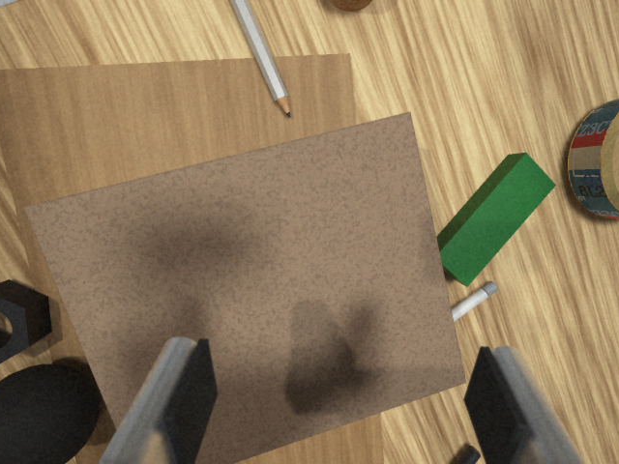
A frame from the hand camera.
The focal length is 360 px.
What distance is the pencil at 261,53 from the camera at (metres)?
Its depth is about 0.207 metres.

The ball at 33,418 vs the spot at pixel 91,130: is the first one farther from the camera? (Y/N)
N

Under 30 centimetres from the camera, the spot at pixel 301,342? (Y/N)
Y

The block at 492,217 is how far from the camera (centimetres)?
The block at 492,217 sits about 22.4 centimetres away.

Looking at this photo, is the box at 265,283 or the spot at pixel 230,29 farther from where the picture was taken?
The spot at pixel 230,29 is the farther one.

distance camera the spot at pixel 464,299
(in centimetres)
It's roughly 24.8 centimetres from the lens.

